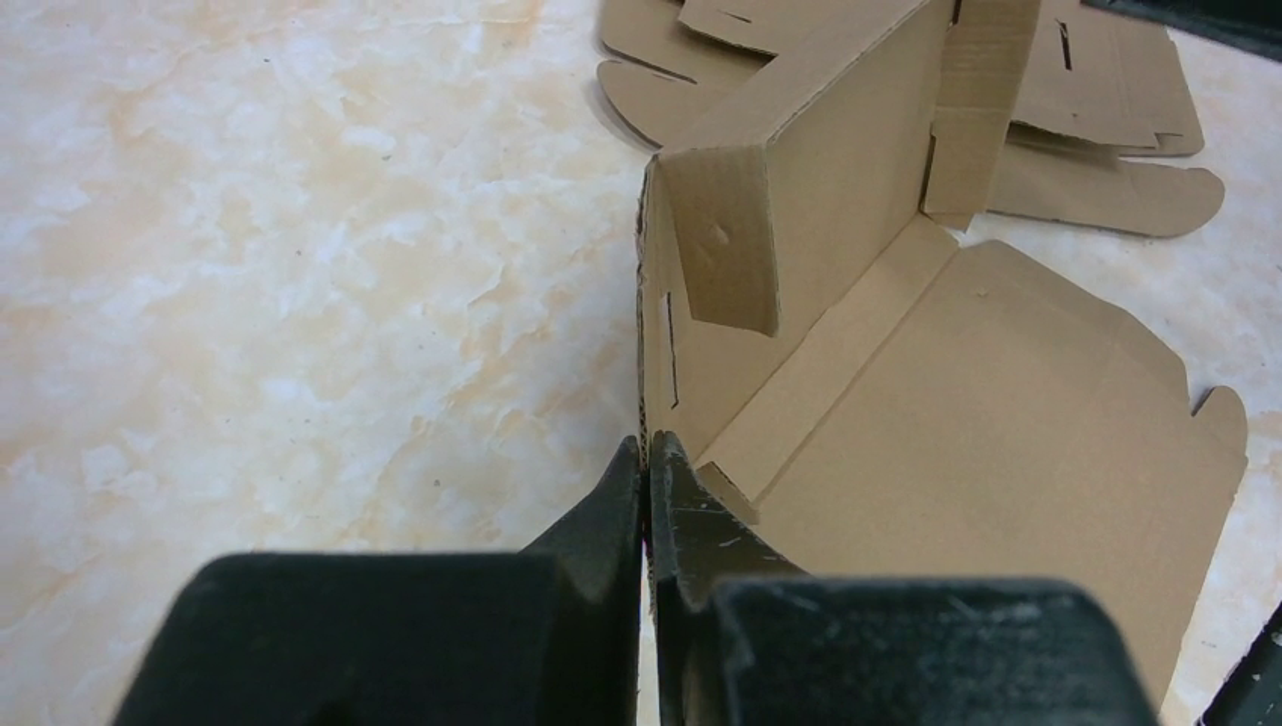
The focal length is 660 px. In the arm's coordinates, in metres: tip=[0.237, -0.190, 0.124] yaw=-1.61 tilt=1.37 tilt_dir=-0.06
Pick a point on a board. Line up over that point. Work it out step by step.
Board: at (647, 456)
Where the gripper would land: (622, 554)
Error right in the picture ≈ -0.003 m
Error up in the picture ≈ -0.008 m (measured in the arm's xy plane; from this camera angle, the point appears above the landing spot)
Picture right, in the arm's axes = (cos(yaw), sin(yaw)) = (cos(-1.61), sin(-1.61)) = (-0.039, -0.999)
Picture up, in the arm's axes = (-sin(yaw), cos(yaw)) = (0.999, -0.039)
Move = error right × picture right + error up × picture up = -0.003 × (-0.039, -0.999) + (-0.008) × (0.999, -0.039) = (-0.008, 0.003) m
New position = tip + move = (0.237, -0.190) + (-0.008, 0.003) = (0.229, -0.187) m
Distance to move = √((-0.008)² + 0.003²) = 0.009 m
Lined up already (within 0.02 m)? 0.009 < 0.02, so yes
